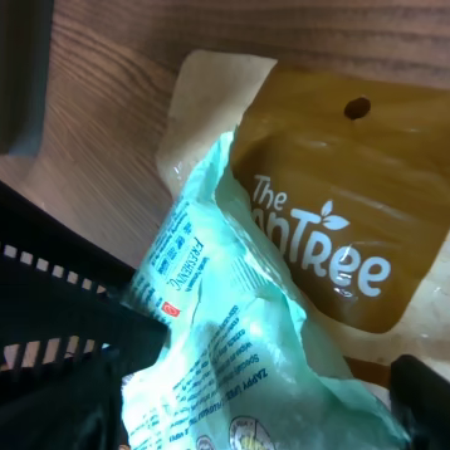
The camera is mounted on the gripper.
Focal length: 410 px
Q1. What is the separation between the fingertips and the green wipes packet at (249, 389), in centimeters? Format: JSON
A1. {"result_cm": 0.7}

